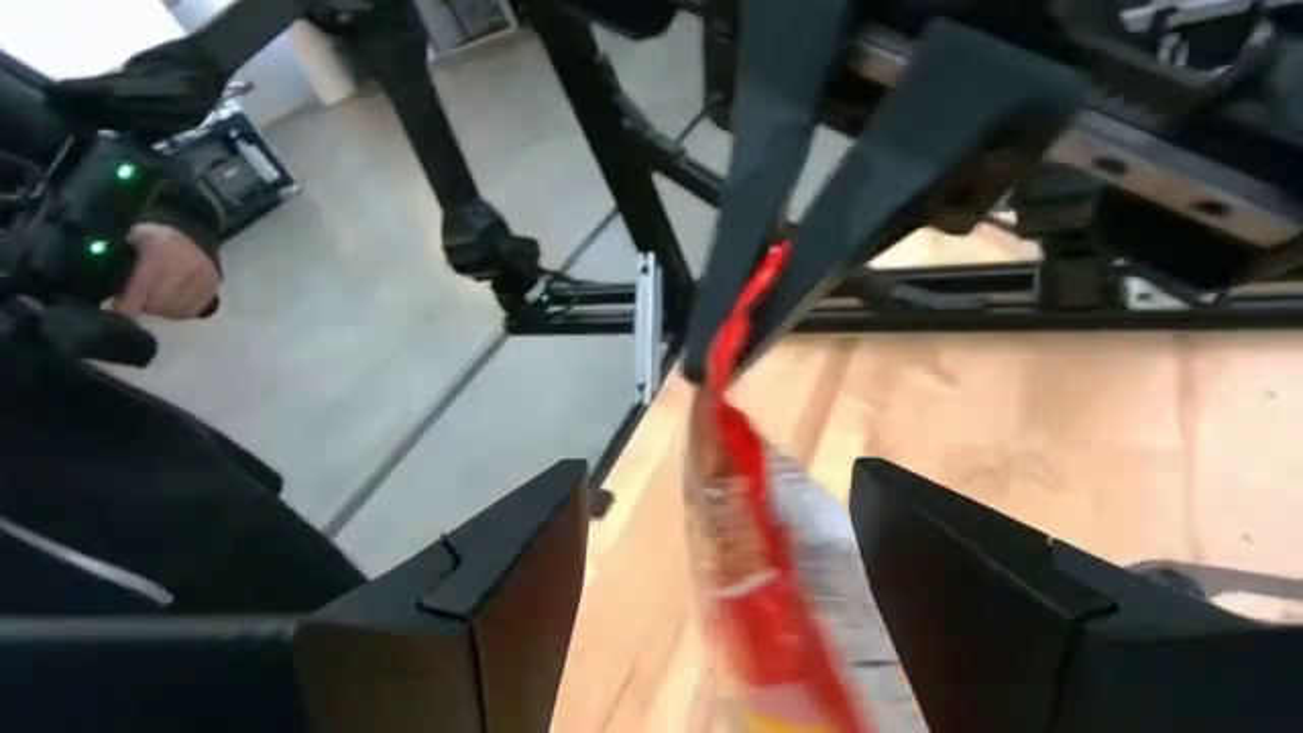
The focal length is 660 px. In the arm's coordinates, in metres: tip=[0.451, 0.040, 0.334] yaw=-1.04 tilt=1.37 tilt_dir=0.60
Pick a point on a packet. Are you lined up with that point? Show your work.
Packet: at (764, 550)
Going straight down, the gripper lands at: (753, 571)
Gap right in the picture ≈ 0.003 m
Gap up in the picture ≈ 0.003 m
Picture right, in the arm's axes = (cos(yaw), sin(yaw)) = (cos(-1.04), sin(-1.04)) = (0.506, -0.862)
Picture up, in the arm's axes = (-sin(yaw), cos(yaw)) = (0.862, 0.506)
Move = gap right × picture right + gap up × picture up = 0.003 × (0.506, -0.862) + 0.003 × (0.862, 0.506) = (0.004, -0.001) m
New position = tip + move = (0.451, 0.040) + (0.004, -0.001) = (0.455, 0.039) m
Length of the move = √(0.004² + (-0.001)²) = 0.004 m
Lined up (within 0.02 m)? 0.004 < 0.02, so yes
